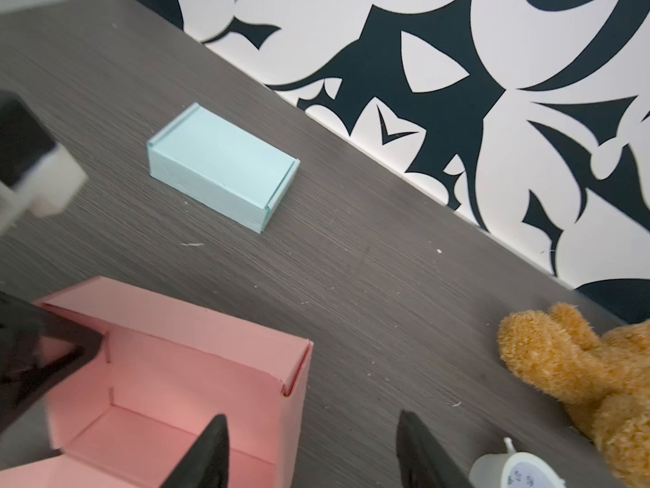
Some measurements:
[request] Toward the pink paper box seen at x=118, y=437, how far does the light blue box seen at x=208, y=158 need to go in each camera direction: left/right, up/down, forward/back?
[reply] left: 1.0cm; down: 22.3cm; back: 15.1cm
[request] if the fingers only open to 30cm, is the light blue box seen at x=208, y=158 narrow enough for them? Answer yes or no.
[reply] yes
